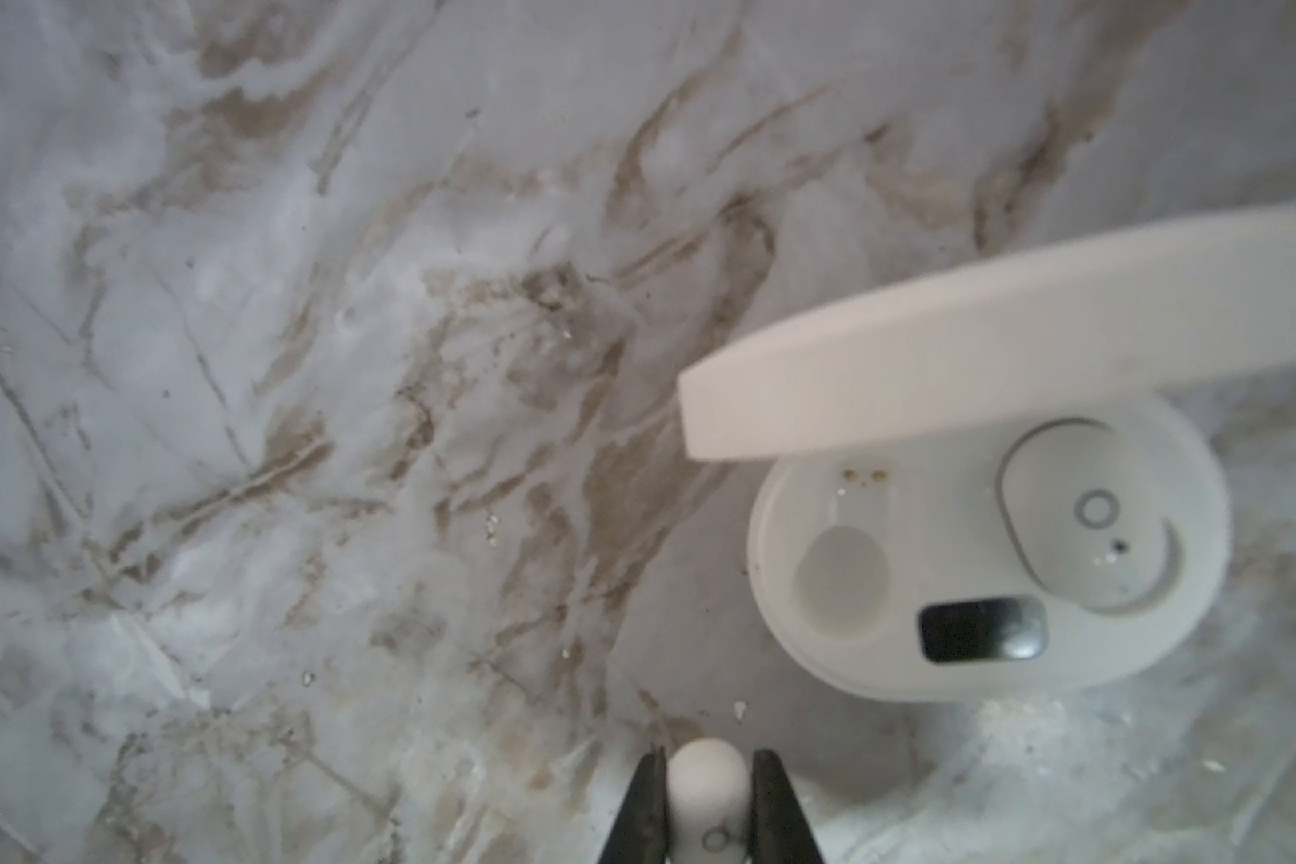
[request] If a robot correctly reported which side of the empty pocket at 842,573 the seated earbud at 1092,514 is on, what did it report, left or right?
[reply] Right.
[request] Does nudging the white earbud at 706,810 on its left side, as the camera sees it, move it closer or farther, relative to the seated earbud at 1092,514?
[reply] Closer.
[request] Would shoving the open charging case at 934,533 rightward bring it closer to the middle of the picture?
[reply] No.
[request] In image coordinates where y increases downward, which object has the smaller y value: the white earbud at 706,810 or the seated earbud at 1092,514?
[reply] The seated earbud.
